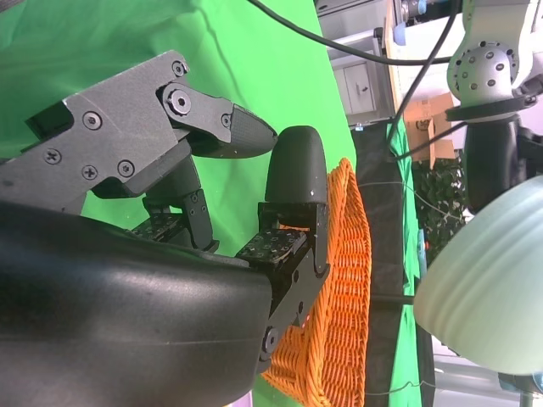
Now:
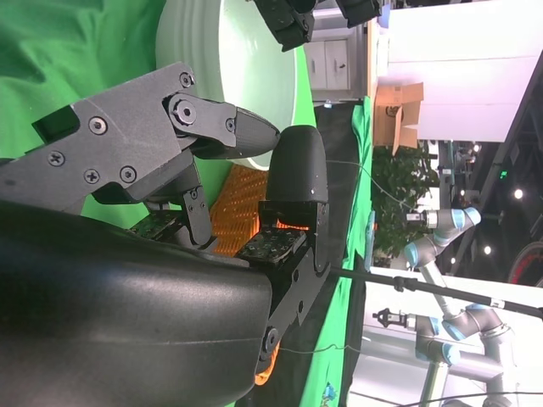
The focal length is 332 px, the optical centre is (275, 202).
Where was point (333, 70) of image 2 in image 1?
[356, 95]
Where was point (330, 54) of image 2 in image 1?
[351, 80]
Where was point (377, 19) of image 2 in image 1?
[393, 39]
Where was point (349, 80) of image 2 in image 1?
[373, 101]
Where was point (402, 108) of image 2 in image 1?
[433, 121]
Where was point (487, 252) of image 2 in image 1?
out of view
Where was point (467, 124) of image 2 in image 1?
hidden
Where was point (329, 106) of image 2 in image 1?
[360, 129]
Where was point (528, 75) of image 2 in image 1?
out of view
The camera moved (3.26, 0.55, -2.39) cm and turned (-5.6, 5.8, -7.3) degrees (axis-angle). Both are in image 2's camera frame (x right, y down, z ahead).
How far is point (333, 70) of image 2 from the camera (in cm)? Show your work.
In image 1: (356, 95)
Lens distortion: small
Corrected for the turn = (356, 95) rotated by (5.6, -5.8, 7.3) degrees = (338, 70)
Disparity in x = 338 - 333 = 5 px, too small to triangulate
Estimated depth ≈ 207.8 cm
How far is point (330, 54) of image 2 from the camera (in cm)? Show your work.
In image 1: (351, 80)
Lens distortion: small
Corrected for the turn = (351, 80) rotated by (5.6, -5.8, 7.3) degrees = (336, 54)
Disparity in x = 336 - 330 = 6 px, too small to triangulate
Estimated depth ≈ 201.5 cm
